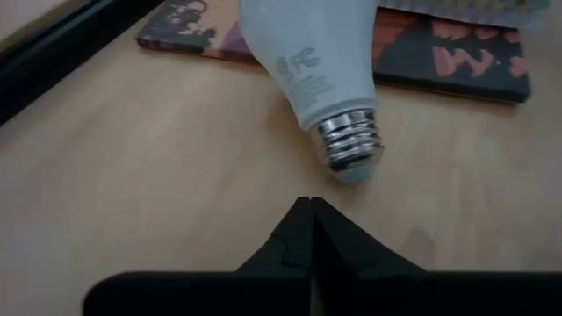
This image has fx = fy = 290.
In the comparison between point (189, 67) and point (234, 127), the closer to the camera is point (234, 127).
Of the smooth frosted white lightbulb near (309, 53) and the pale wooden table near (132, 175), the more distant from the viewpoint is the pale wooden table.
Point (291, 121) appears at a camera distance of 5.0 in.
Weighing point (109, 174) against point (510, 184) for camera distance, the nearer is point (510, 184).
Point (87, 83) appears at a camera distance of 6.3 in.
